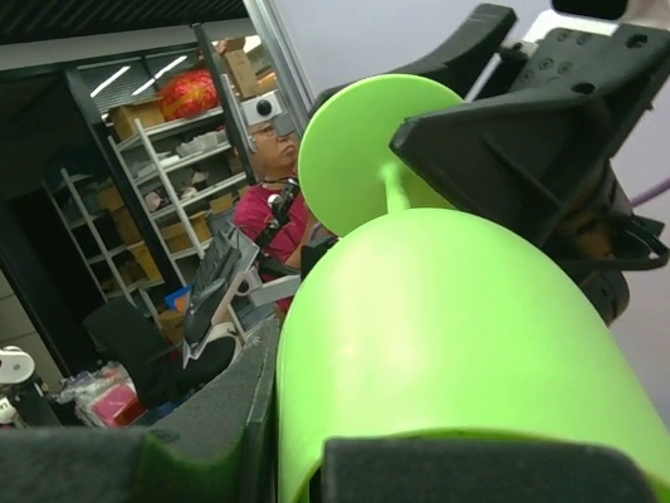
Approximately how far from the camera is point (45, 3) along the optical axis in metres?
3.517

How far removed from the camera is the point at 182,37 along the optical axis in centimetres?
481.3

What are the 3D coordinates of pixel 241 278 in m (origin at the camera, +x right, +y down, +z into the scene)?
(-0.130, 0.038, 0.749)

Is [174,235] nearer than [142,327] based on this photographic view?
No

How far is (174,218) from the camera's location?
4356 mm

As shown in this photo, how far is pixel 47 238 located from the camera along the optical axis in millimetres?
4283

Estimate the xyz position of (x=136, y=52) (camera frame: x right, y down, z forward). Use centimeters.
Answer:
(-165.4, -165.5, 448.1)

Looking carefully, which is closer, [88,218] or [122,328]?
[122,328]

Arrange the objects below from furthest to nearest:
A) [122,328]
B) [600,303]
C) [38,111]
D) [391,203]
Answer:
1. [38,111]
2. [122,328]
3. [600,303]
4. [391,203]

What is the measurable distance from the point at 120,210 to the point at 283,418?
15.239 ft

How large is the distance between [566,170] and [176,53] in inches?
199.96

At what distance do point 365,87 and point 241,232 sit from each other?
66.7 centimetres

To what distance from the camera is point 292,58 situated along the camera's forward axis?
0.801 meters

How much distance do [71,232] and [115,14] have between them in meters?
1.759

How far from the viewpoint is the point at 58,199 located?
442.1 cm

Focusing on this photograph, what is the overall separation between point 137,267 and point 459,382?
477.1 centimetres

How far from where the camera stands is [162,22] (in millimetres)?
4602

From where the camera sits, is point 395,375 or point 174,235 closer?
point 395,375

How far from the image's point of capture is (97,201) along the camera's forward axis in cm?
440.0

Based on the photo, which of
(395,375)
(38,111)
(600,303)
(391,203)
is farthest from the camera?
(38,111)

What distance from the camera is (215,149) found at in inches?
178.61

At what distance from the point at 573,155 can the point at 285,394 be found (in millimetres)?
172

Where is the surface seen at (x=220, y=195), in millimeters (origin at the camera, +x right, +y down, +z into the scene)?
(-956, -464, 4503)
